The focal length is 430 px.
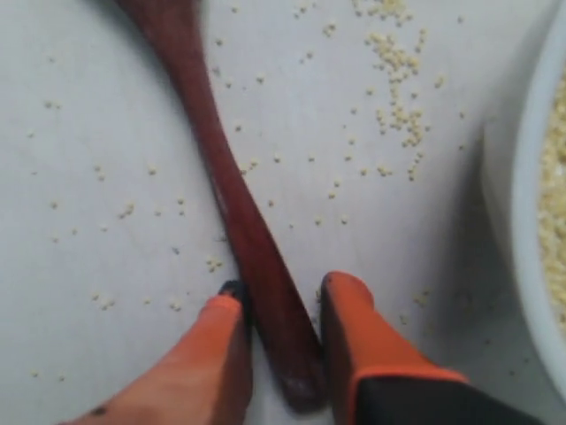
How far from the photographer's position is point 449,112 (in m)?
0.116

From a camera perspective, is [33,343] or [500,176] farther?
[33,343]

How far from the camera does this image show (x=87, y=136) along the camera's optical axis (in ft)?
0.369

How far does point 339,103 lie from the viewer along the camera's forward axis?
0.114 m

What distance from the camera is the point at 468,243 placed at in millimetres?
124

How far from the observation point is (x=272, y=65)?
0.112 meters

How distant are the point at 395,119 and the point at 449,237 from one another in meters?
0.037

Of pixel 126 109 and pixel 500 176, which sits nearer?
pixel 500 176

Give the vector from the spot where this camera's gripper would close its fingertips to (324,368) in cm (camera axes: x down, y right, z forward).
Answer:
(1.6, 1.0, 0.4)

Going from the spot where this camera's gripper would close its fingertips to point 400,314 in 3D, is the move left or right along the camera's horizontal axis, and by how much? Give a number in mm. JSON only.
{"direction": "right", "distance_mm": 33}

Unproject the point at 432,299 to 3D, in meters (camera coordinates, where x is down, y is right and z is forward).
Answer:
(0.030, 0.043, 0.127)

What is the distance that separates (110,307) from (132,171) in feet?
0.127

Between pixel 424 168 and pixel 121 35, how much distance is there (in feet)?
0.279

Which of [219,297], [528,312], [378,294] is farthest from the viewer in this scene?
[378,294]

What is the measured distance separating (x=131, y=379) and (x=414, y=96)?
0.111m

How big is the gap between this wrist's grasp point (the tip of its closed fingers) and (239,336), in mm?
25

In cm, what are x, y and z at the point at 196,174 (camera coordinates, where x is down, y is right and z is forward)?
(-0.5, -2.3, 11.6)

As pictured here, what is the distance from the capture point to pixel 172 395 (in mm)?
68

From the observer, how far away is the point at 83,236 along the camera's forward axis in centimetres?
11.7

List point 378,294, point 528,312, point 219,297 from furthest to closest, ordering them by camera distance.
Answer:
point 378,294
point 219,297
point 528,312

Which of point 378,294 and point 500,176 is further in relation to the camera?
point 378,294

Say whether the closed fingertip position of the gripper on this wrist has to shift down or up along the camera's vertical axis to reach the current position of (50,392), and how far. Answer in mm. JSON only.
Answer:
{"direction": "down", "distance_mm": 23}

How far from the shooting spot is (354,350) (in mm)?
82

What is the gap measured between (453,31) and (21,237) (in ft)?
0.409

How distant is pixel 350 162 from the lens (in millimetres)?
118

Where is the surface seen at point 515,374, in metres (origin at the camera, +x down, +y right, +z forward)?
(0.054, 0.070, 0.133)

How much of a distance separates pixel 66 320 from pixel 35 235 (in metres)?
0.025
